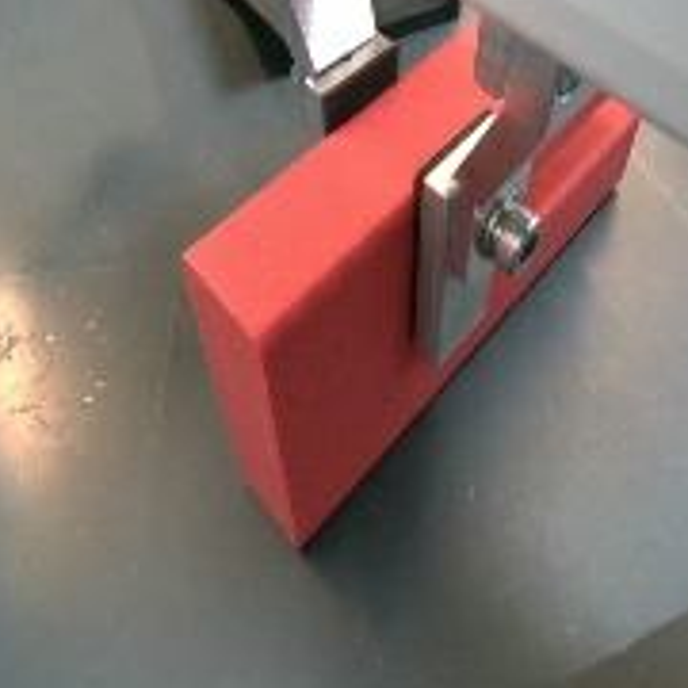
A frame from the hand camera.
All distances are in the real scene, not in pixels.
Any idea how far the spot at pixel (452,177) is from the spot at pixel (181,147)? 15.0 cm
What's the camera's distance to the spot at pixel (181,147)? 23.6 cm
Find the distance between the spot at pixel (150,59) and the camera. 26.8 cm
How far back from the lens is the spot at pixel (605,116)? 18.7 cm
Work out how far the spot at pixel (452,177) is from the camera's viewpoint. 11.6 cm
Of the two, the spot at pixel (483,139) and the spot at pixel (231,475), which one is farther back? the spot at pixel (231,475)
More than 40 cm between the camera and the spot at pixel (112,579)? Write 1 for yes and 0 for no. 0
